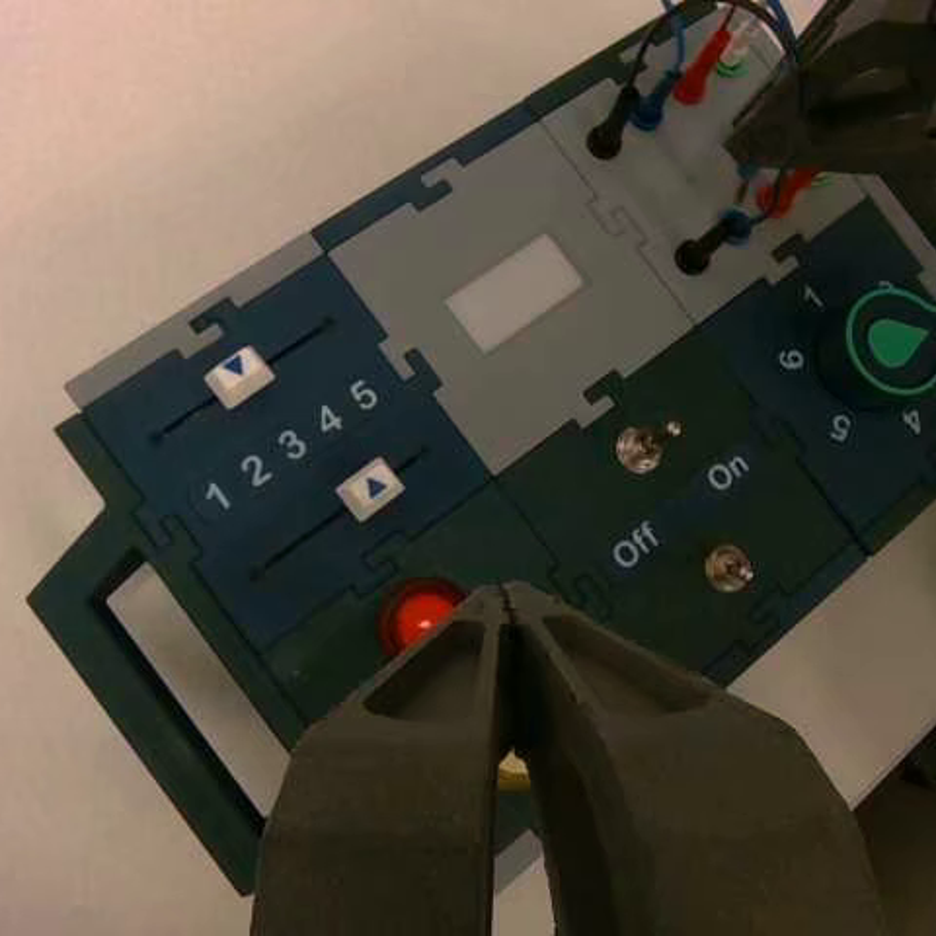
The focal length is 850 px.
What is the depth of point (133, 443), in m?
0.278
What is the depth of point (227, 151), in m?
0.390
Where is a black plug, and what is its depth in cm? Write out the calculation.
Position in the image: (605, 141)
Endpoints: (593, 155), (639, 95)
Apparent span = sqrt((639 - 593)**2 + (155 - 95)**2) = 76 px
Real span ~ 2.8 cm
Distance from the camera = focal length * real span / apparent span = 850 * 2.8 / 76 = 31.3 cm
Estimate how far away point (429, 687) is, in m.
0.096
